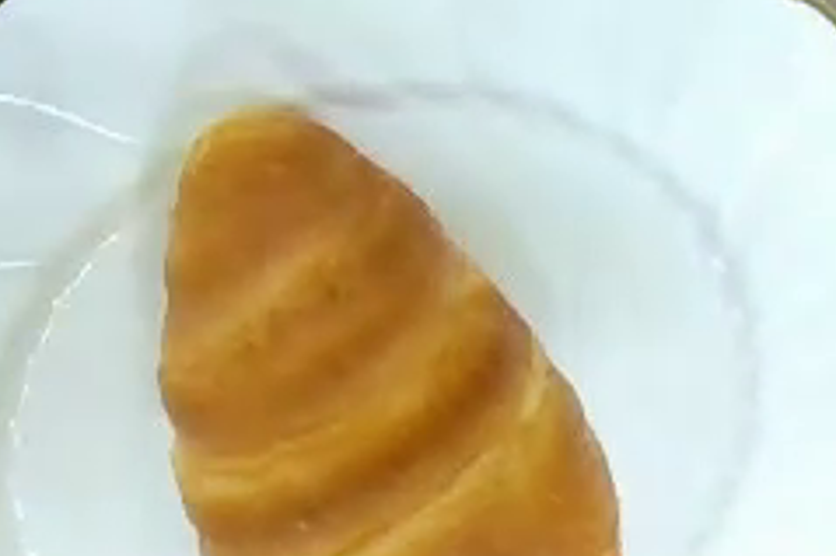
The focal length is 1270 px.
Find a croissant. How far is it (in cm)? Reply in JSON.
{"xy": [383, 431], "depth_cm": 18.5}
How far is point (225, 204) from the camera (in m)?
0.179
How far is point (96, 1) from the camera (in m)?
0.171
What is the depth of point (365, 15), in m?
0.186
